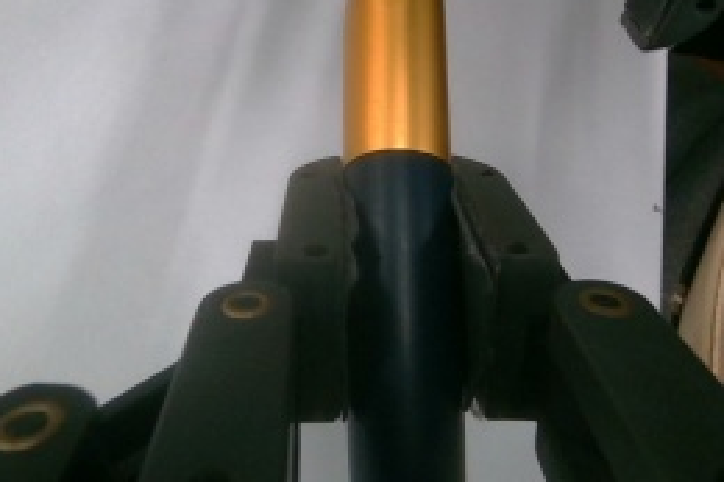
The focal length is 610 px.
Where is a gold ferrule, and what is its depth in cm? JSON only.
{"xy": [394, 51], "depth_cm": 8.7}
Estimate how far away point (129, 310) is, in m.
0.143
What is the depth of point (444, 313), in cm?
7.9
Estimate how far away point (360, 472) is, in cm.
7.6
